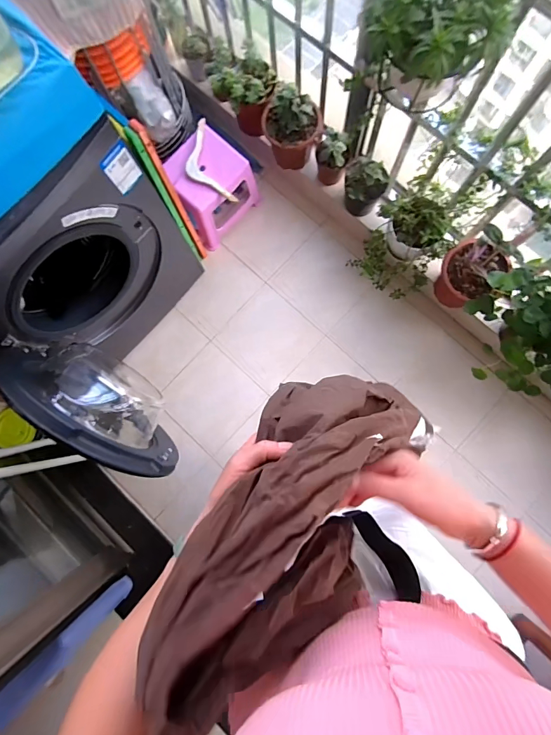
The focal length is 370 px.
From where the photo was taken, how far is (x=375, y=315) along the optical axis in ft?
4.50

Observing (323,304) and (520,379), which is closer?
(520,379)

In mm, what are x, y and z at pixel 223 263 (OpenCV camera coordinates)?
(-196, -387, 1396)

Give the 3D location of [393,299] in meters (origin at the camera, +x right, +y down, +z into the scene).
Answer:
(0.419, -0.241, 1.331)

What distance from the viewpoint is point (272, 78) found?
1.20m

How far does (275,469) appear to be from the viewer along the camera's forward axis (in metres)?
0.34

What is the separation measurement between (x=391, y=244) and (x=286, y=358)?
0.51m

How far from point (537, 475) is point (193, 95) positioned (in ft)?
5.77

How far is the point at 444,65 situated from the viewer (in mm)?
604

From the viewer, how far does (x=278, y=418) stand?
40.4 centimetres

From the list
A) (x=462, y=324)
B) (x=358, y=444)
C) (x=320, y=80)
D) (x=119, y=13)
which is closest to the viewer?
(x=358, y=444)

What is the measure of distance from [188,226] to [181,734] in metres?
1.16

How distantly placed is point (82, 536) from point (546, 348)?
4.854 ft

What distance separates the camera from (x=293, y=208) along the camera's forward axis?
1356 mm

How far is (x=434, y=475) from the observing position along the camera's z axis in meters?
0.34

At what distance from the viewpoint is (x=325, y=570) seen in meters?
0.34

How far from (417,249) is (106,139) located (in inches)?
33.67

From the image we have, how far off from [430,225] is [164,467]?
98.5 centimetres

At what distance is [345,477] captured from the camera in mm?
325

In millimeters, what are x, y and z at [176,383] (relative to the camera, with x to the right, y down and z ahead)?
(-353, 56, 1338)

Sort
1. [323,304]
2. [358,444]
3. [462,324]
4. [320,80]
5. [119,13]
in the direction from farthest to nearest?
[323,304]
[462,324]
[320,80]
[119,13]
[358,444]

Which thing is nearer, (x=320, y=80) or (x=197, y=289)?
(x=320, y=80)

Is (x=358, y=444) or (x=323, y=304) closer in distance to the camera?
(x=358, y=444)
